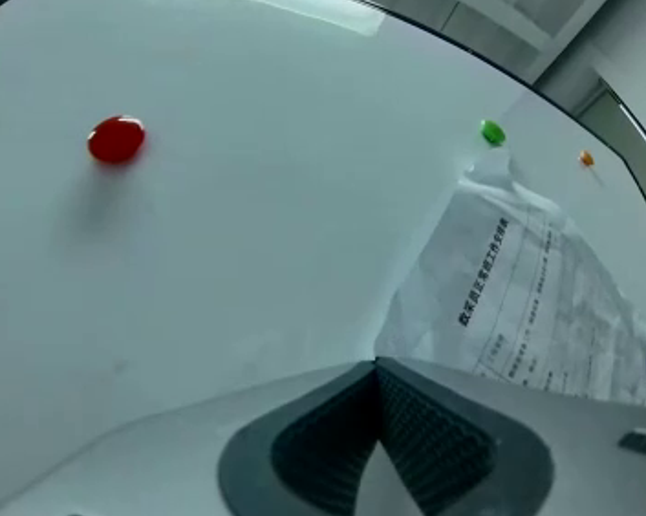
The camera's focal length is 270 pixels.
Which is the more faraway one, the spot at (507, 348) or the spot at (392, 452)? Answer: Of the spot at (507, 348) and the spot at (392, 452), the one farther from the camera is the spot at (507, 348).
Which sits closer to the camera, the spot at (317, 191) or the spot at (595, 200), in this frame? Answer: Of the two, the spot at (317, 191) and the spot at (595, 200), the one nearest the camera is the spot at (317, 191).
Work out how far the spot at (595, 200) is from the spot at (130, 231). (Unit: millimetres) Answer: The Euclidean distance from the spot at (595, 200) to the spot at (130, 231) measures 466 mm.
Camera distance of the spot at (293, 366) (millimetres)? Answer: From the lens, the spot at (293, 366) is about 108 mm away.
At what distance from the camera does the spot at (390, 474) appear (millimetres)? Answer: Seen from the camera, the spot at (390, 474) lies at a depth of 99 mm.
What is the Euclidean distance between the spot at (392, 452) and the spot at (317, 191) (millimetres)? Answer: The Euclidean distance from the spot at (392, 452) to the spot at (317, 191) measures 125 mm.
